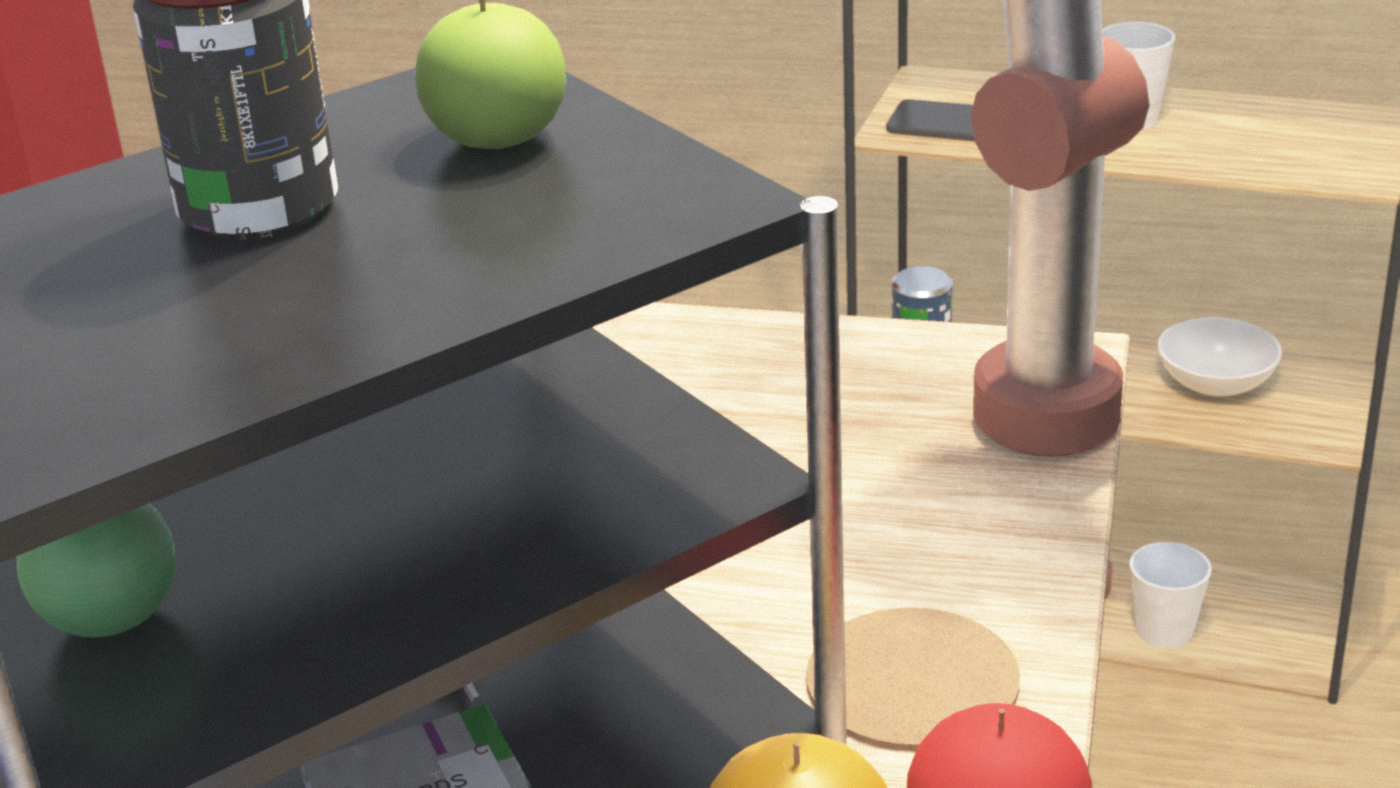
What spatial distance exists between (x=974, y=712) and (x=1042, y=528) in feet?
0.794

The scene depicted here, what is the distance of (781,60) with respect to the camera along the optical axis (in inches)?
152.35

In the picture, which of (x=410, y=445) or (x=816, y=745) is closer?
(x=816, y=745)

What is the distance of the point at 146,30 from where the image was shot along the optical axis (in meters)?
0.748

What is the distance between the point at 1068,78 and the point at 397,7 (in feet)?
10.998

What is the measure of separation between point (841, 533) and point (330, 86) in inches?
124.75

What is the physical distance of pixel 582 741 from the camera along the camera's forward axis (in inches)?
36.41

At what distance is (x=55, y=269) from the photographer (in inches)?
30.55

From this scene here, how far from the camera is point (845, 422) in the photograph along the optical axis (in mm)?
1168

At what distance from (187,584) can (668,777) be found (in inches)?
9.00

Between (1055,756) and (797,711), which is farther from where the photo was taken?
(797,711)

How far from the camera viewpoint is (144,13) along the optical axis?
74.7 centimetres

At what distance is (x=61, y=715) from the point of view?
755 mm

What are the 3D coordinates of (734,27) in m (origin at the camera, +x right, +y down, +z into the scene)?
(0.068, -0.724, 4.025)

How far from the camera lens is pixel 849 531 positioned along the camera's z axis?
1077mm

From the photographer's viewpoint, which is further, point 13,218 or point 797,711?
point 797,711

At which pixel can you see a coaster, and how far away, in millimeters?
[918, 673], 969 millimeters

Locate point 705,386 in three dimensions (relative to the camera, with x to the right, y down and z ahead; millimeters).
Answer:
(3, -4, 1209)
